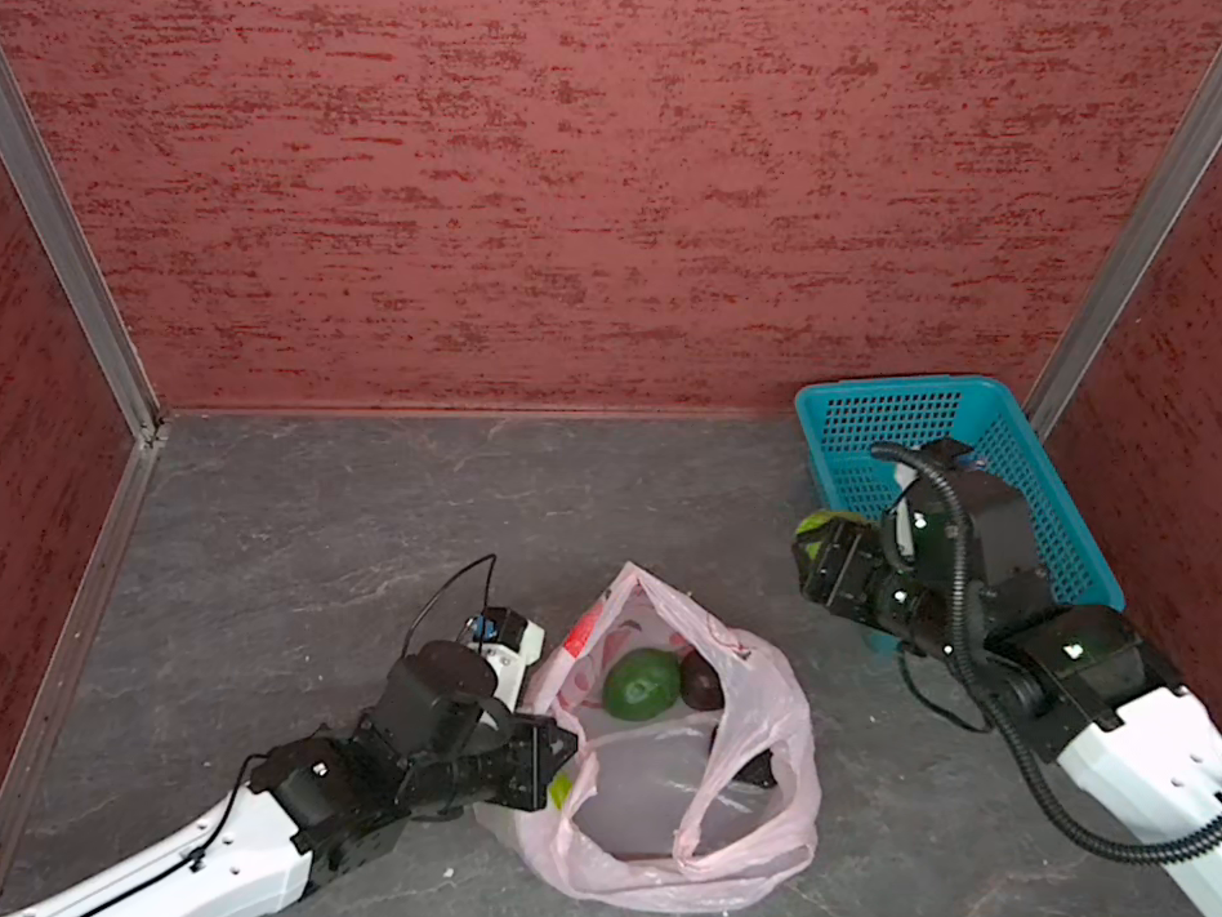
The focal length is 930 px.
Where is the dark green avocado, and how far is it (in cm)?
(641, 684), 92.7 cm
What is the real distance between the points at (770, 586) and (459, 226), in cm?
54.0
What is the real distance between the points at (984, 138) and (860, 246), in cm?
16.2
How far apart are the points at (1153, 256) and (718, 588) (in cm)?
61.6
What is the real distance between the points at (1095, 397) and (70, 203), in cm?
124.4
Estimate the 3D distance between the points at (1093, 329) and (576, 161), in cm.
67.0
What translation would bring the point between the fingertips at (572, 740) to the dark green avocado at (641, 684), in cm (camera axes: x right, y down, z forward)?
7.1, -2.0, 14.3
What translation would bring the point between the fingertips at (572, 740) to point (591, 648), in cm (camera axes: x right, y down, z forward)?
1.4, -8.1, -1.9
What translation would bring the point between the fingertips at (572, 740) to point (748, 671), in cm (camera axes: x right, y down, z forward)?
14.9, -5.7, 0.6
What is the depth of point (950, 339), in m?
1.18
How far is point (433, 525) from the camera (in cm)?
112.4
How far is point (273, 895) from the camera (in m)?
0.54
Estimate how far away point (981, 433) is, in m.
1.15
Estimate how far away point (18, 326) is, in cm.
98.6
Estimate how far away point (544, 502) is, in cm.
115.2
